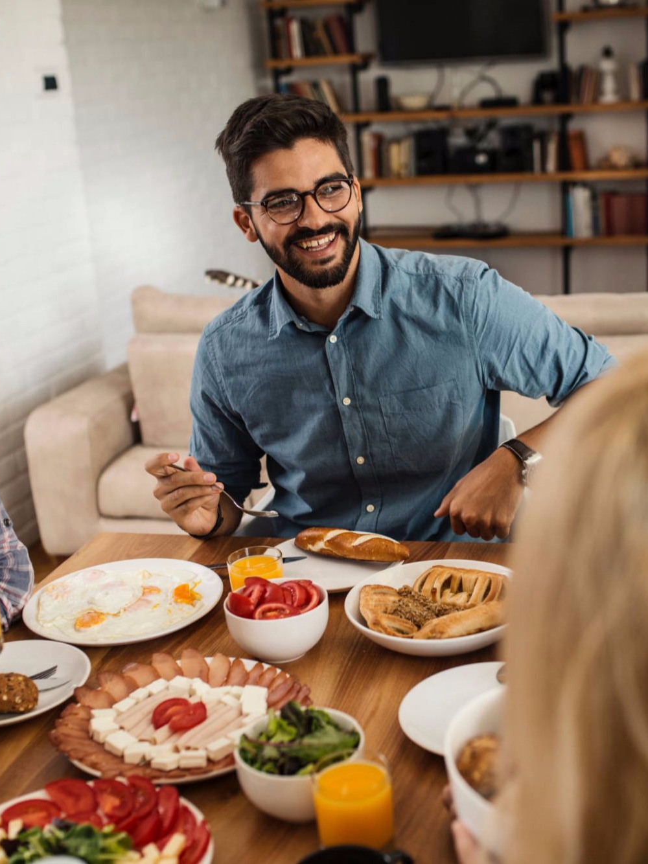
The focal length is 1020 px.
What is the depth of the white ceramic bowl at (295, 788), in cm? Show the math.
Endpoints: (233, 753), (362, 752)
Real size ≈ 13.0 cm
Size in the image = √((362 - 233)² + (753 - 752)²) = 129 px
Distance from the camera = focal length · real size / size in the image = 1020 · 13.0 / 129 = 102.8 cm
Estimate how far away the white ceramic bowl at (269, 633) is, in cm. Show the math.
Endpoints: (224, 613), (329, 613)
Real size ≈ 14.0 cm
Size in the image = 329 - 224 = 105 px
Distance from the camera = focal length · real size / size in the image = 1020 · 14.0 / 105 = 136.0 cm
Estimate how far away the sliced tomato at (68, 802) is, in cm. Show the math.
Endpoints: (47, 796), (95, 796)
Real size ≈ 5.0 cm
Size in the image = 95 - 47 = 48 px
Distance from the camera = focal length · real size / size in the image = 1020 · 5.0 / 48 = 106.2 cm
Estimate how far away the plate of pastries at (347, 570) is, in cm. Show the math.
Endpoints: (282, 542), (398, 565)
Real size ≈ 19.1 cm
Size in the image = √((398 - 282)² + (565 - 542)²) = 118 px
Distance from the camera = focal length · real size / size in the image = 1020 · 19.1 / 118 = 165.1 cm
